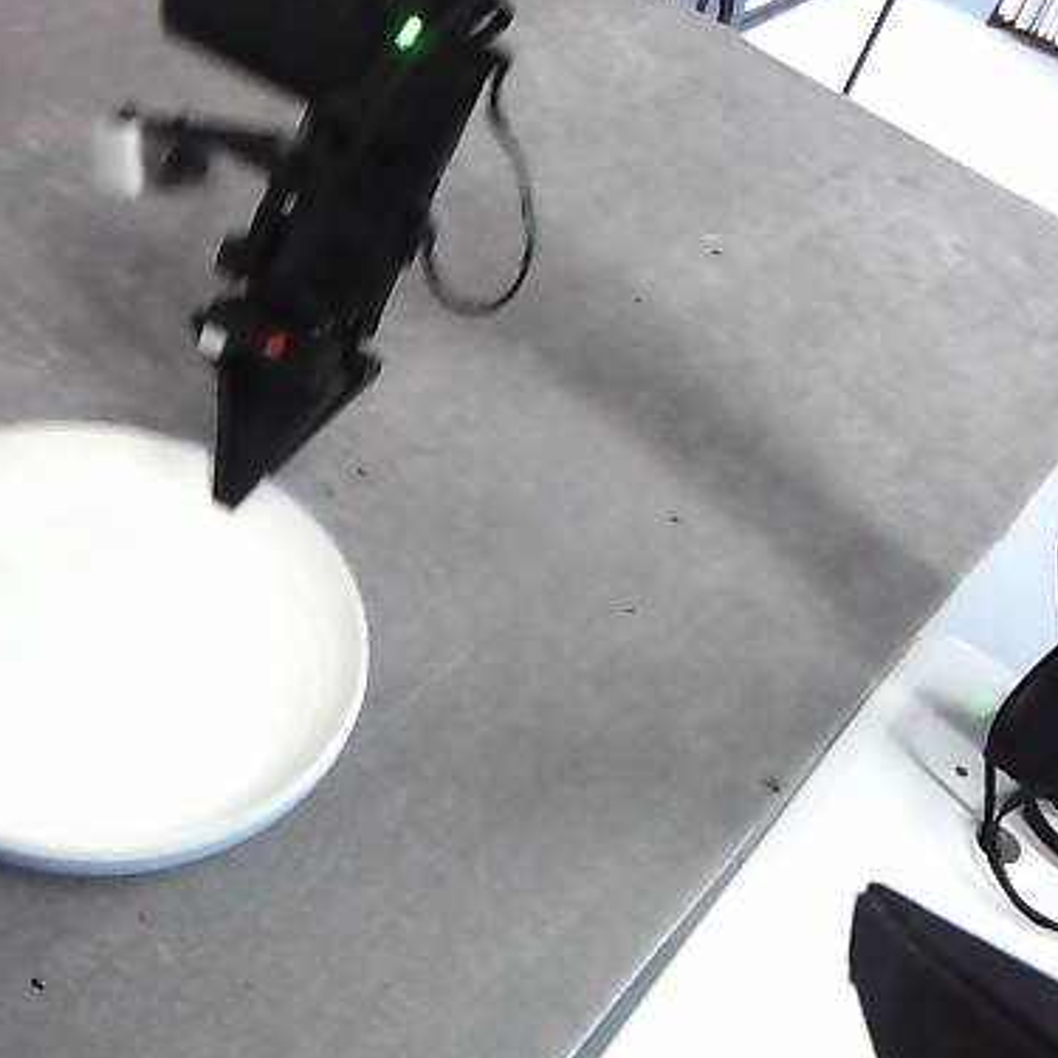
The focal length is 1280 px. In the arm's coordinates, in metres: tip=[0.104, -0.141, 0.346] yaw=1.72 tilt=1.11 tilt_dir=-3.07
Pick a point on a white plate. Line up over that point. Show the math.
White plate: at (77, 636)
Going straight down, the gripper lands: below the image
Gap right in the image ≈ -0.087 m
Gap up in the image ≈ 0.301 m
Image right, in the arm's axes = (cos(yaw), sin(yaw)) = (cos(1.72), sin(1.72)) = (-0.149, 0.989)
Image up, in the arm's axes = (-sin(yaw), cos(yaw)) = (-0.989, -0.149)
Move = gap right × image right + gap up × image up = -0.087 × (-0.149, 0.989) + 0.301 × (-0.989, -0.149) = (-0.285, -0.131) m
New position = tip + move = (0.104, -0.141) + (-0.285, -0.131) = (-0.181, -0.272) m
Distance to move = √((-0.285)² + (-0.131)²) = 0.314 m
Lined up to begin with (within 0.02 m)? 0.314 ≥ 0.02, so no
